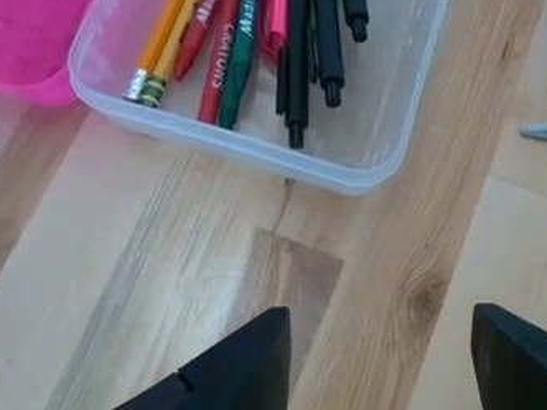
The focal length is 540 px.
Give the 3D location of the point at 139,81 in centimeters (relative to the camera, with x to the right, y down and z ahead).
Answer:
(-5.6, -5.2, 23.9)

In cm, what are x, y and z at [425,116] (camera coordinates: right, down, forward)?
(6.9, -4.0, 23.7)

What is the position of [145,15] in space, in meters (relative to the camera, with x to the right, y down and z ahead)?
(-0.055, -0.082, 0.247)

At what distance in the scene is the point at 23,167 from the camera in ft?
0.81

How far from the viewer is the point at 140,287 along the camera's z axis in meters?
0.22

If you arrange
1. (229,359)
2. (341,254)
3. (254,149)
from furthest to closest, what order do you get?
1. (341,254)
2. (254,149)
3. (229,359)

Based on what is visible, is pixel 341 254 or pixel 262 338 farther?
pixel 341 254

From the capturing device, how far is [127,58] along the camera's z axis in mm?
242

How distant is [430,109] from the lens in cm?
23.7

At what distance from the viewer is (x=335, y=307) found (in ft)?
0.70

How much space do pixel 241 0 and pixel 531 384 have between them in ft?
0.69

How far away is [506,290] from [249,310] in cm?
10.6

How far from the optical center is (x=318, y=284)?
0.22 meters

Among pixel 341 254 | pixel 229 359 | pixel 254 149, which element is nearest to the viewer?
pixel 229 359

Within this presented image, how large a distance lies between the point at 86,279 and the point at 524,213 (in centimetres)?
18.6

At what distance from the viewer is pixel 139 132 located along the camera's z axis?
0.24 metres

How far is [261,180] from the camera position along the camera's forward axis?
234 millimetres

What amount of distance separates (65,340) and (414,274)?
143 millimetres

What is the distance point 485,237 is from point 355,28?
103 mm

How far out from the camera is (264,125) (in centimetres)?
23.7

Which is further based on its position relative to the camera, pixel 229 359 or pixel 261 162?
pixel 261 162

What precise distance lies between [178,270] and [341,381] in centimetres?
8.0

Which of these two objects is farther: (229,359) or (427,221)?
(427,221)
